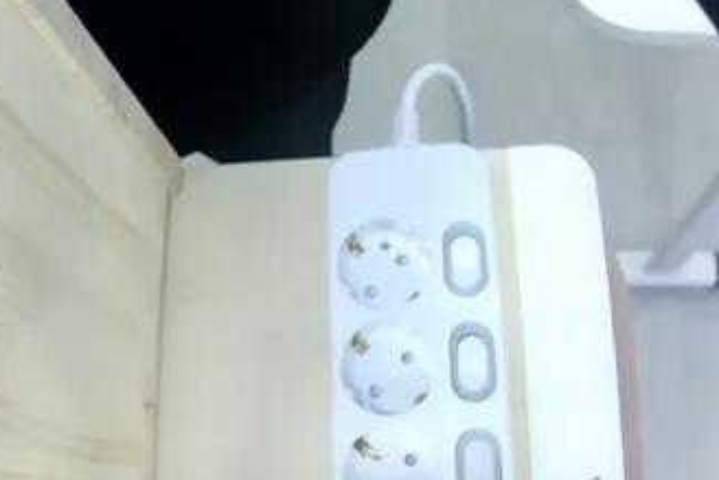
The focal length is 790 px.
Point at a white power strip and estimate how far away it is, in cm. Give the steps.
Pixel: (419, 400)
Edge pixels: (332, 370), (503, 357)
Apparent size = sqrt((503 - 332)^2 + (370 - 357)^2) = 171 px
Actual size ≈ 6.6 cm
Depth = focal length * actual size / apparent size = 790 * 6.6 / 171 = 30.5 cm
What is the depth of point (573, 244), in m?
0.346
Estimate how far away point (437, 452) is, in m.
0.293
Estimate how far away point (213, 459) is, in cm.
34.3
